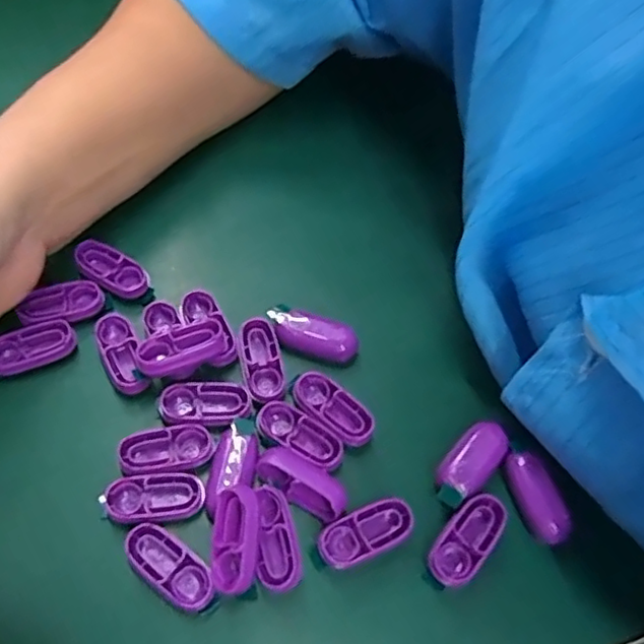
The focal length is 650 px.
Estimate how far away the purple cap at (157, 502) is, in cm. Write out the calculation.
Endpoints: (98, 499), (205, 492)
Actual span ≈ 3.7 cm
Span in the image = √((205 − 98)² + (499 − 492)²) = 107 px
Depth = focal length × actual span / span in the image = 650 × 3.7 / 107 = 22.5 cm
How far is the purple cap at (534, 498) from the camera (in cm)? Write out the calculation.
Endpoints: (515, 451), (560, 544)
Actual span ≈ 3.7 cm
Span in the image = √((560 − 515)² + (544 − 451)²) = 103 px
Depth = focal length × actual span / span in the image = 650 × 3.7 / 103 = 23.3 cm
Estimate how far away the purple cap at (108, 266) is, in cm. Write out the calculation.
Endpoints: (75, 247), (147, 292)
Actual span ≈ 3.6 cm
Span in the image = √((147 − 75)² + (292 − 247)²) = 85 px
Depth = focal length × actual span / span in the image = 650 × 3.6 / 85 = 27.5 cm
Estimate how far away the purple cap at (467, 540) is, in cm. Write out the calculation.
Endpoints: (497, 497), (438, 583)
Actual span ≈ 3.6 cm
Span in the image = √((497 − 438)² + (583 − 497)²) = 104 px
Depth = focal length × actual span / span in the image = 650 × 3.6 / 104 = 22.5 cm
